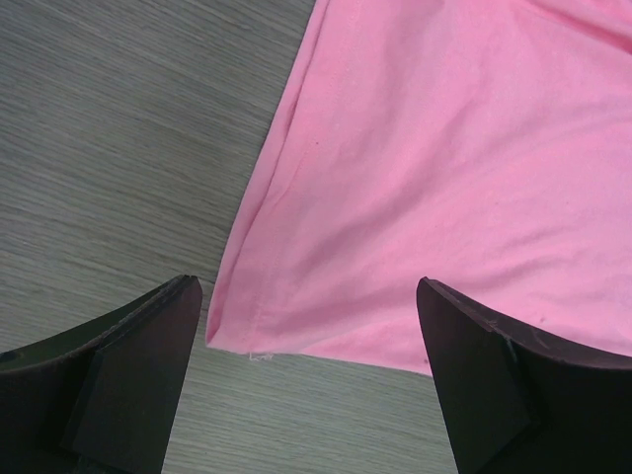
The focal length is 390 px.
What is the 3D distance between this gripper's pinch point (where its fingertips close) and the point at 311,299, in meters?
0.08

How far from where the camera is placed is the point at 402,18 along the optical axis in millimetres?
229

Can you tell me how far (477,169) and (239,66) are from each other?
0.519ft

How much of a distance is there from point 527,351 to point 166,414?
10.0cm

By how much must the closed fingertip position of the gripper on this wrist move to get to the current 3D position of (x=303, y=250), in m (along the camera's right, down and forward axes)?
(-0.004, -0.012, 0.077)

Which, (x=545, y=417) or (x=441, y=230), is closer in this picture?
(x=545, y=417)

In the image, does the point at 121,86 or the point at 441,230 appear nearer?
the point at 121,86

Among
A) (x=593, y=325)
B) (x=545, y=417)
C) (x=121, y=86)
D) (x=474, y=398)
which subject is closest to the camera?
(x=545, y=417)

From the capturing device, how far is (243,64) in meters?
0.21

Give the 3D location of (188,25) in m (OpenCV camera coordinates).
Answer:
(-0.068, -0.113, 0.203)

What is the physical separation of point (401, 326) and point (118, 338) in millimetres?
188

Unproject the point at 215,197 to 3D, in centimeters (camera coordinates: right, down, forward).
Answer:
(-5.6, -2.3, 21.3)

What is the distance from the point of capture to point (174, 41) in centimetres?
20.2

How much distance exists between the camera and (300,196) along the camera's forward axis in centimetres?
22.3

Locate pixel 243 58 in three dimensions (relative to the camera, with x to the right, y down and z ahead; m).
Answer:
(-0.040, -0.099, 0.211)

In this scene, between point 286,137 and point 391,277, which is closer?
point 286,137

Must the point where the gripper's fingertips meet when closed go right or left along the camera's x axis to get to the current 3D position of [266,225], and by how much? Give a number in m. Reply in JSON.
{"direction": "left", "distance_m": 0.025}

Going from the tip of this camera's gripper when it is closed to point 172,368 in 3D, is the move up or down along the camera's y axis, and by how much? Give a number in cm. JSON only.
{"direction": "down", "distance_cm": 2.2}

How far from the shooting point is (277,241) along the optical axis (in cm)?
22.2

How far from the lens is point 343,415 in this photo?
242 millimetres

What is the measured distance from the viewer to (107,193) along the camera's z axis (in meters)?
0.20

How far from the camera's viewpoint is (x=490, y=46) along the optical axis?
243 millimetres

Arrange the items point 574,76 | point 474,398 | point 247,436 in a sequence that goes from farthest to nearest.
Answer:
point 574,76 → point 247,436 → point 474,398

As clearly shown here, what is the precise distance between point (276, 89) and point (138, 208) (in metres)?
0.10

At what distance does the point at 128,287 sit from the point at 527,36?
28.8cm

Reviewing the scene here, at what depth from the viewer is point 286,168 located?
21.9 cm

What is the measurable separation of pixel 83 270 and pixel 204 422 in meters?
0.11
